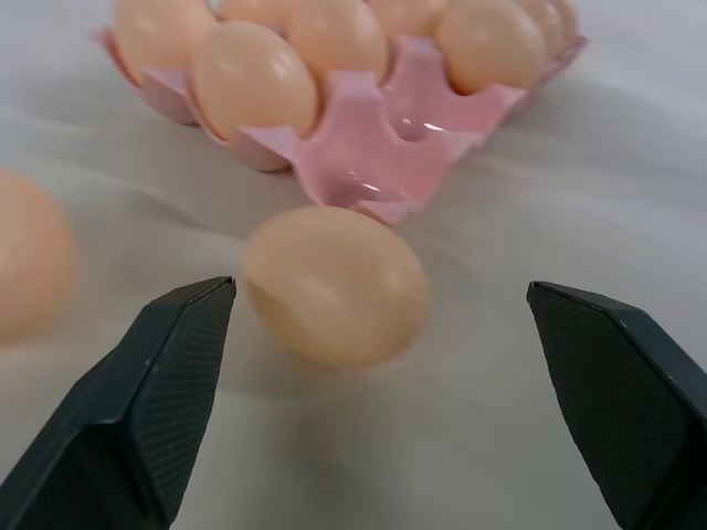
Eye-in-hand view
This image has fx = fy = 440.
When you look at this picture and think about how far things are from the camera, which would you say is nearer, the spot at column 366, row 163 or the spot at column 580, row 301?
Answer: The spot at column 580, row 301.
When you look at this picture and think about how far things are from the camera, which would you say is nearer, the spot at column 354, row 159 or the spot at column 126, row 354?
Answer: The spot at column 126, row 354.
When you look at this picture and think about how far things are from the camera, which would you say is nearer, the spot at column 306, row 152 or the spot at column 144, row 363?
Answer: The spot at column 144, row 363.
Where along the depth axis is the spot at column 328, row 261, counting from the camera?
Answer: 4.2 inches.
